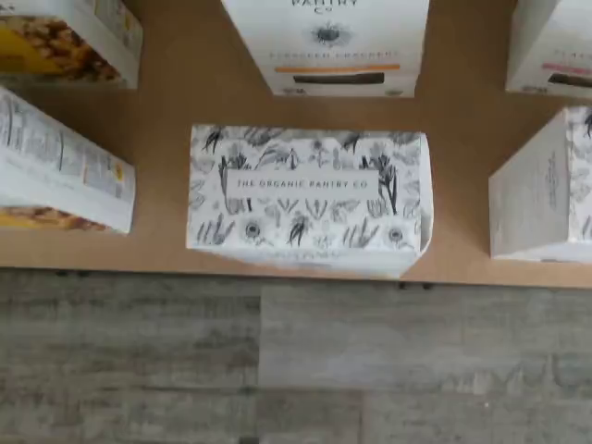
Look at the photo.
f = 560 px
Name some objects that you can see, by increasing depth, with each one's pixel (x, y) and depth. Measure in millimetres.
white patterned box: [346, 201]; 271 mm
white patterned box: [540, 200]; 309 mm

